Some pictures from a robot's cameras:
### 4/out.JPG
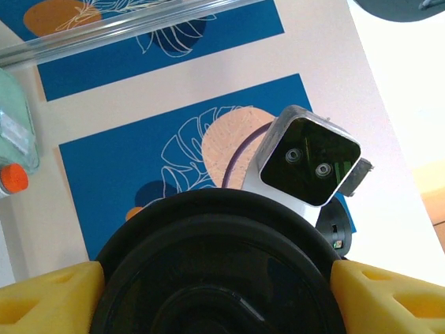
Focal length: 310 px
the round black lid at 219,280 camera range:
8.6 centimetres
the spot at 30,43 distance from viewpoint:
70.7 centimetres
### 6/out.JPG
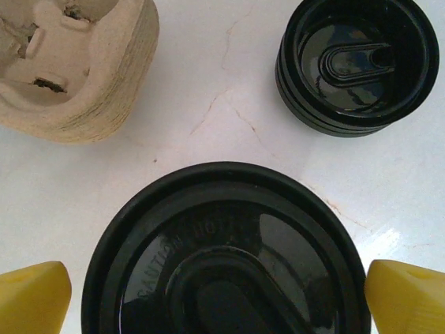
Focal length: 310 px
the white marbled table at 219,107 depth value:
22.1 centimetres
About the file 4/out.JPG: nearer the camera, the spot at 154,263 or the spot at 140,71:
The spot at 154,263
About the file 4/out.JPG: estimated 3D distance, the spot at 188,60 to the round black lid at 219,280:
74.9 centimetres
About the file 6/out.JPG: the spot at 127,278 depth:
9.7 centimetres
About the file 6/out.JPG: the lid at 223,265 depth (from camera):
8.9 centimetres
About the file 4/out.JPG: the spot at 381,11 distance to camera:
195.9 centimetres
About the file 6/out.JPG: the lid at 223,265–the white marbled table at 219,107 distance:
15.0 centimetres
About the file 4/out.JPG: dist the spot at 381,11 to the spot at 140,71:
185.9 centimetres
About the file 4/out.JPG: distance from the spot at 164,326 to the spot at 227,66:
75.2 centimetres
